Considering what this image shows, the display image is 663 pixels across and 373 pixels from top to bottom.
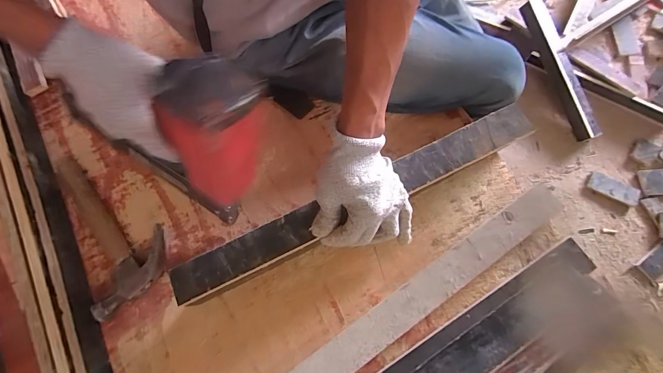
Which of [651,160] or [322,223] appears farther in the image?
[651,160]

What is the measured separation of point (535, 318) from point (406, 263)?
163mm

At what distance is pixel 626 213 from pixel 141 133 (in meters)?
1.432

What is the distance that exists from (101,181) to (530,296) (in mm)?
637

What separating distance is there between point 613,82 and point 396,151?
3.946 ft

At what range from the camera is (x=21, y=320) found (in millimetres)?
451

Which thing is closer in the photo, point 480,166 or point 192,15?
point 192,15

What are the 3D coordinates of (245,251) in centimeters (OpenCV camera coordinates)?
(-10.9, 8.2, 42.7)

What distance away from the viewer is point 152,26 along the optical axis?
618mm

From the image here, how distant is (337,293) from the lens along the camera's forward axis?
18.39 inches

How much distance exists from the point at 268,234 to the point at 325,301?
12.4cm

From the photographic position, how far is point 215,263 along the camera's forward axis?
1.402 feet

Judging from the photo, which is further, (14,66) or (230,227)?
(14,66)

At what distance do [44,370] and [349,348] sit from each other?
376mm

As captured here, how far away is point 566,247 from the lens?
449 millimetres

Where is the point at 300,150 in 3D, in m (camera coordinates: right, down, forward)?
(-0.049, -0.057, 0.533)

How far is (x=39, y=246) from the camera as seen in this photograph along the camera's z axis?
45.8cm

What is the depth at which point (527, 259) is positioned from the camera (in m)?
0.473

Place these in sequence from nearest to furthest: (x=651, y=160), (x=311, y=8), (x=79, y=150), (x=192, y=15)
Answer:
(x=192, y=15)
(x=311, y=8)
(x=79, y=150)
(x=651, y=160)

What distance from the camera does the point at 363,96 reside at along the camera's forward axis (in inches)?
13.92

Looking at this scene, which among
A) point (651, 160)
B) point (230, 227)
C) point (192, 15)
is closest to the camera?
point (192, 15)

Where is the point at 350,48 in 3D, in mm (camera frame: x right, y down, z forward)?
(20, -145, 355)

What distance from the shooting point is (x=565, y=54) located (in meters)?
1.197
